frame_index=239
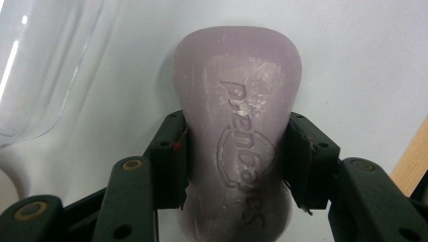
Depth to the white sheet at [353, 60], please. 106 mm
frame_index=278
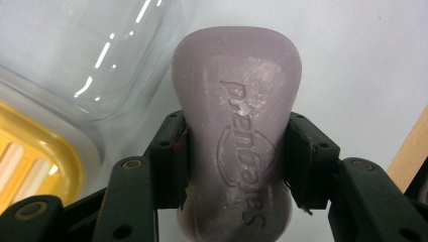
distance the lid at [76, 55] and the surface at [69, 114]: 36 mm
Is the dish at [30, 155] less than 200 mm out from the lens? yes
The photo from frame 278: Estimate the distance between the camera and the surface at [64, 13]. 128 mm
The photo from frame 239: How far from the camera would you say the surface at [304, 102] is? 109 mm
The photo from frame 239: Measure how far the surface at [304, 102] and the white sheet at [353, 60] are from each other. 31 mm
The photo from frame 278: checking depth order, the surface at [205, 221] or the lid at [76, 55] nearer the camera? the surface at [205, 221]
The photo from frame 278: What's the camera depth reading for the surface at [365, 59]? 138 mm
